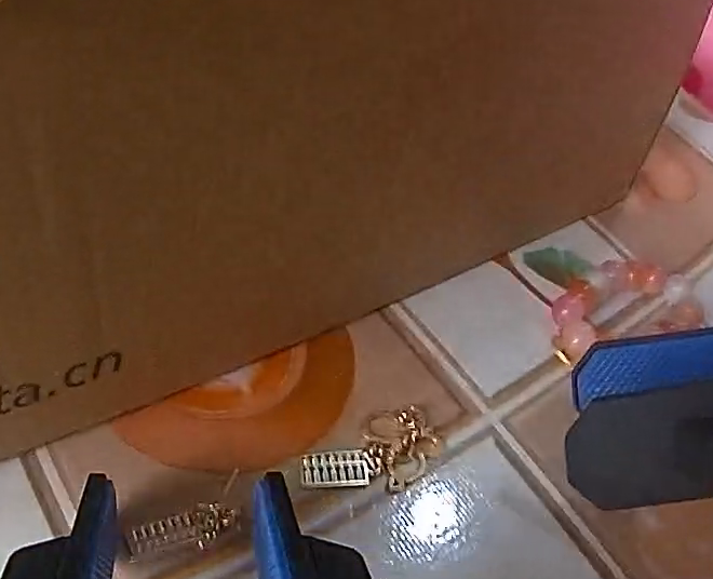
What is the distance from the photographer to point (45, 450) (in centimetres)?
12.5

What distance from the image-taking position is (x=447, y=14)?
0.361ft

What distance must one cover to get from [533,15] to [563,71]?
1.03 inches

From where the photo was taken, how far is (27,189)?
82mm

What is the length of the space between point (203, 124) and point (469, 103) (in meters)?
0.06

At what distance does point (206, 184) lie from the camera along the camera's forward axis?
0.340ft

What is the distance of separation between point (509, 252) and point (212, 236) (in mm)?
115

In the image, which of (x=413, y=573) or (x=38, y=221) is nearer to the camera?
(x=38, y=221)

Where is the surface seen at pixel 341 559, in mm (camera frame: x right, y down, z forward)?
(-1, 40, 94)

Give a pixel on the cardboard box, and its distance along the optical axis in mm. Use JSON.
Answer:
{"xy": [72, 163], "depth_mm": 84}

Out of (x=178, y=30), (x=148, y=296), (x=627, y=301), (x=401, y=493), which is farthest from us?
(x=627, y=301)

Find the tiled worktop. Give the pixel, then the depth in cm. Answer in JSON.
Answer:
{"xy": [485, 541], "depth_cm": 13.5}

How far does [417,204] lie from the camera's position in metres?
0.15

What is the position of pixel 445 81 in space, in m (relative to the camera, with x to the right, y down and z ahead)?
(0.019, -0.040, 0.124)

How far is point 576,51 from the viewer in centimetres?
14.7

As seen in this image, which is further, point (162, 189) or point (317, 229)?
point (317, 229)

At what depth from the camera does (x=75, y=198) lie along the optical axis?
3.47 inches

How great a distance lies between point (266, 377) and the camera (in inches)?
5.99

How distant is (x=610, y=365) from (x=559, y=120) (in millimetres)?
68
